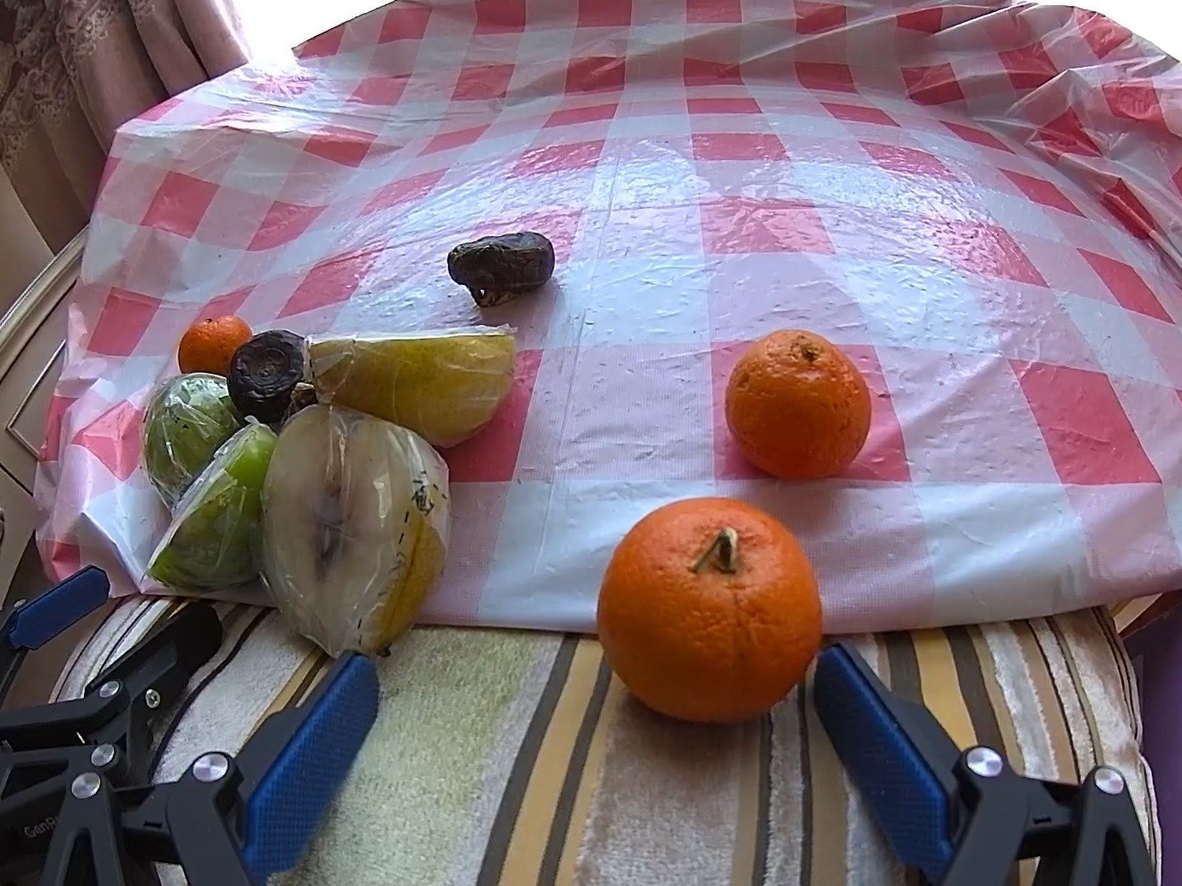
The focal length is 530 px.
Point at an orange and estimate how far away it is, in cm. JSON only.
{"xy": [711, 614], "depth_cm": 8.5}
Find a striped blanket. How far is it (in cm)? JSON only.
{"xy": [535, 865], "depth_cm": 7.8}
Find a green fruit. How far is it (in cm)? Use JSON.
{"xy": [212, 544], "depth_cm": 12.8}
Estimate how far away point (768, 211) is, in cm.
21.0
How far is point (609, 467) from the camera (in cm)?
14.7
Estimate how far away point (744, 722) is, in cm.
9.7
